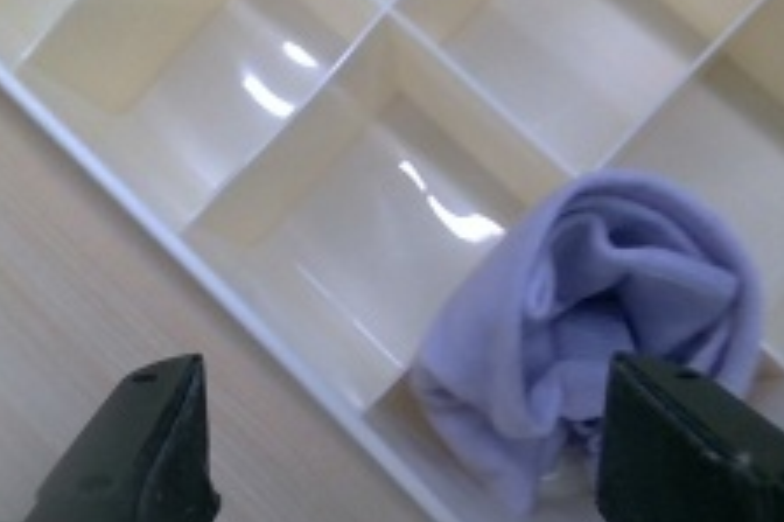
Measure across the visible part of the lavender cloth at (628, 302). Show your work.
True span ≈ 6.9 cm
Endpoints: (429, 412), (736, 244)
Apparent span = √((736 - 429)² + (412 - 244)²) = 350 px
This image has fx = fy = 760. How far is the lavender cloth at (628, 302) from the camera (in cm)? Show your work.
Distance = focal length · true span / apparent span = 760 · 6.9 / 350 = 15.0 cm
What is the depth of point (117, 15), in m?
0.19
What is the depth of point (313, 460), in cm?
21.3
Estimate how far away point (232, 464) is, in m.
0.22
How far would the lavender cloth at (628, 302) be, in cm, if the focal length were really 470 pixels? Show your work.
Distance = focal length · true span / apparent span = 470 · 6.9 / 350 = 9.3 cm
